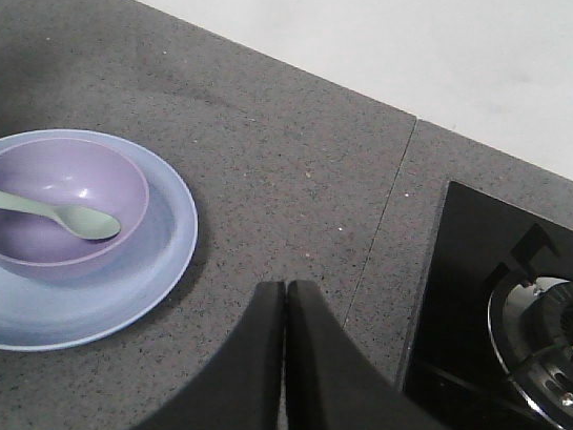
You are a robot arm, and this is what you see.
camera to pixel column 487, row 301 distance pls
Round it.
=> roughly 48 centimeters
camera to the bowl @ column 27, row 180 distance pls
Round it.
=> roughly 44 centimeters
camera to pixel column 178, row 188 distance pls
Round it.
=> roughly 47 centimeters
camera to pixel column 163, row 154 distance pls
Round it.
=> roughly 53 centimeters
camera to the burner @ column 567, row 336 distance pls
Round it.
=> roughly 43 centimeters
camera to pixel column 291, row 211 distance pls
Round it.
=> roughly 51 centimeters
